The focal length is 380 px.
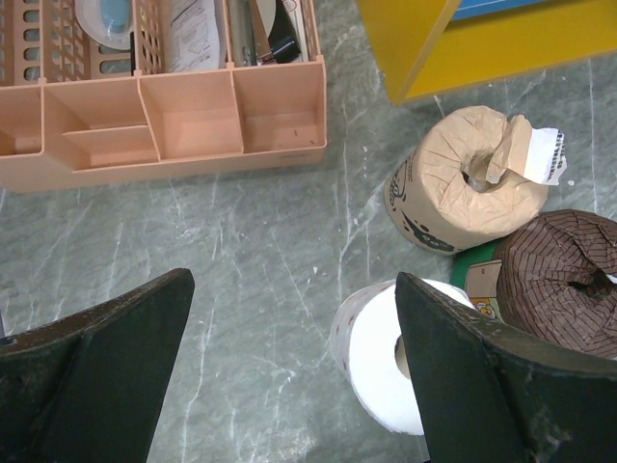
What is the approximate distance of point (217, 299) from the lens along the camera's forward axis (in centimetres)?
38.3

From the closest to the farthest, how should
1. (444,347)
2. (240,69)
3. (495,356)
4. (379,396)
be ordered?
1. (495,356)
2. (444,347)
3. (379,396)
4. (240,69)

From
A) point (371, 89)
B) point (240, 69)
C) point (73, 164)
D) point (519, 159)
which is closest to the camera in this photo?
point (519, 159)

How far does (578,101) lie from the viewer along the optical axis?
0.445 metres

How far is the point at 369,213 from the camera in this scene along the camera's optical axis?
0.407 metres

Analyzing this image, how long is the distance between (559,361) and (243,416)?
353 mm

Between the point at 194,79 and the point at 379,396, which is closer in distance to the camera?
the point at 379,396

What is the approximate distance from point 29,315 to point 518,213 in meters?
0.458

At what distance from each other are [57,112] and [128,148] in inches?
2.68

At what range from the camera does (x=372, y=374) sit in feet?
0.878

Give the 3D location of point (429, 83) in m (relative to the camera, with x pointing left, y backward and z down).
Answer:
(-0.139, -0.428, -0.172)

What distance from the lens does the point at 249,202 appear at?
402 millimetres

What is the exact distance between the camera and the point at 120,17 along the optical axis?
39.3cm

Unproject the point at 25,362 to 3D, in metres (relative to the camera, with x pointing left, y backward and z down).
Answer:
(0.049, -0.065, 0.022)

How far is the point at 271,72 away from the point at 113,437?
0.316 m

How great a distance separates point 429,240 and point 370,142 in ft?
0.432

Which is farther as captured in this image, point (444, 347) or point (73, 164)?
point (73, 164)

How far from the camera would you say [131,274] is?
38.2 cm

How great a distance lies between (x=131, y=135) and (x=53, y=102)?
67mm

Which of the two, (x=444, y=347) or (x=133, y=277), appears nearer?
(x=444, y=347)

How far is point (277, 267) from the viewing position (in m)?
0.392

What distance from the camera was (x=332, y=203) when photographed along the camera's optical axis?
0.407 meters

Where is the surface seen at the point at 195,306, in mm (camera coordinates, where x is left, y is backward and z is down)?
(113, -380, 73)
